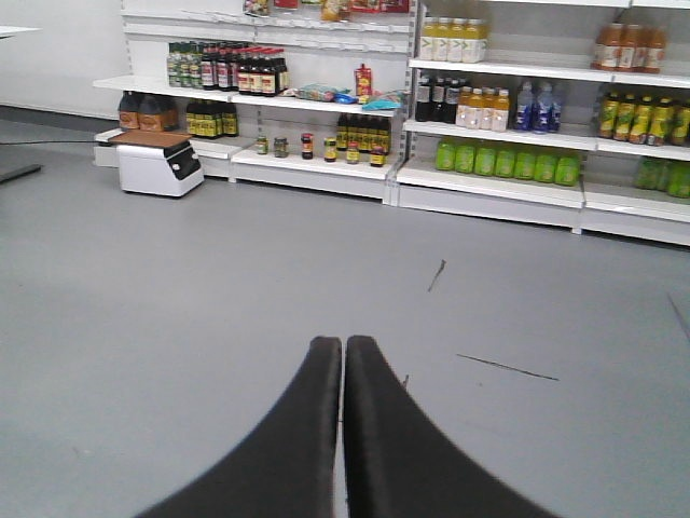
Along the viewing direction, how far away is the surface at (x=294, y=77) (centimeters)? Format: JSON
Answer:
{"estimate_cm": 316.5}
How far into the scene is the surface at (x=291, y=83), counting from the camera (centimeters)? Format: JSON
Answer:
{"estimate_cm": 317.8}
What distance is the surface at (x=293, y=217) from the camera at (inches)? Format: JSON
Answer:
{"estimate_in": 103.3}
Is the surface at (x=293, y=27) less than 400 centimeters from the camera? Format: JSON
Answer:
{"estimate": true}
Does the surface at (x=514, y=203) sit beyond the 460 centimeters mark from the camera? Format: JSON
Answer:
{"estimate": false}
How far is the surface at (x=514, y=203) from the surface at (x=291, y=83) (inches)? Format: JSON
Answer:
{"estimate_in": 58.5}
